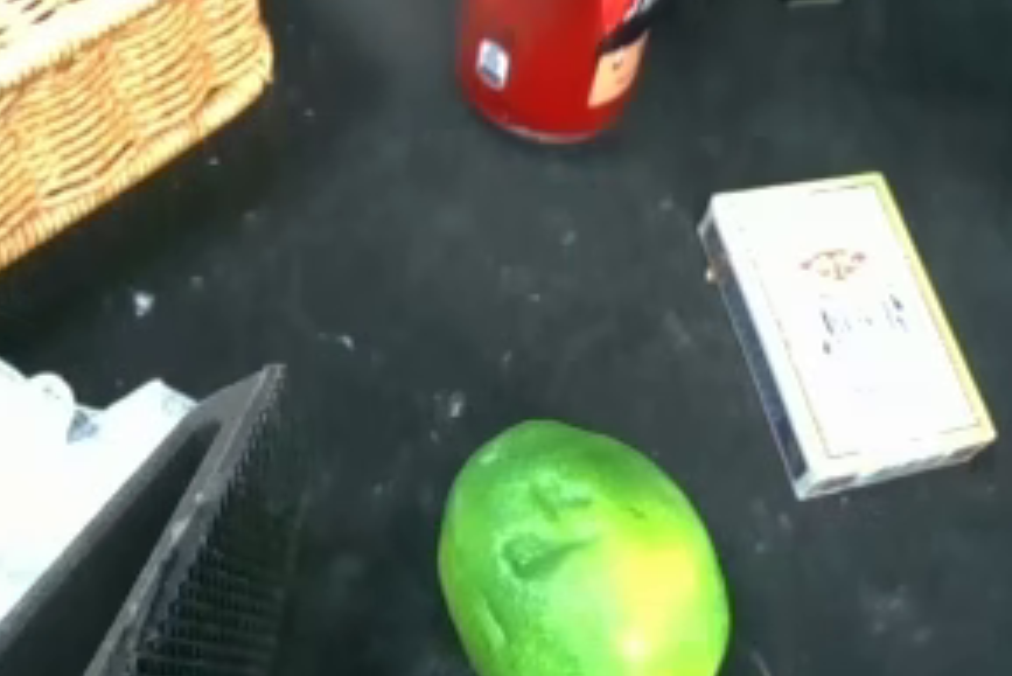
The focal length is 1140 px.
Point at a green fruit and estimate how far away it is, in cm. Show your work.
Pixel: (586, 593)
Opposite edges: (442, 581), (719, 581)
Apparent size = 719 - 442 = 277 px
Actual size ≈ 6.4 cm
Depth = focal length × actual size / apparent size = 1140 × 6.4 / 277 = 26.3 cm
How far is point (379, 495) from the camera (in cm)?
30.7
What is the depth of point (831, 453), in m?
0.326
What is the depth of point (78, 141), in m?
0.298
